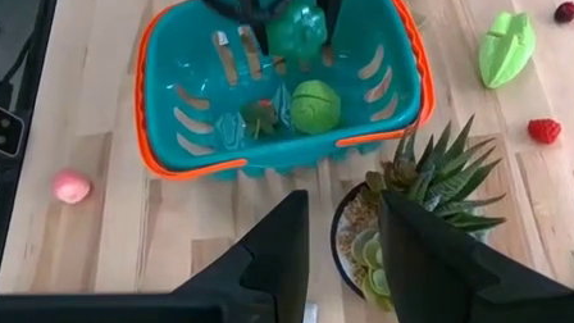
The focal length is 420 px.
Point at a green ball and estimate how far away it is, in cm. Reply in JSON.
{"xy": [317, 101], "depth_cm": 37.7}
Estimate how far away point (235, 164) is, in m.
0.301
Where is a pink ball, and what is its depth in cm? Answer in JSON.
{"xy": [72, 185], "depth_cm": 38.5}
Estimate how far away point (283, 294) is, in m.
0.065
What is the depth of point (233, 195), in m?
0.395
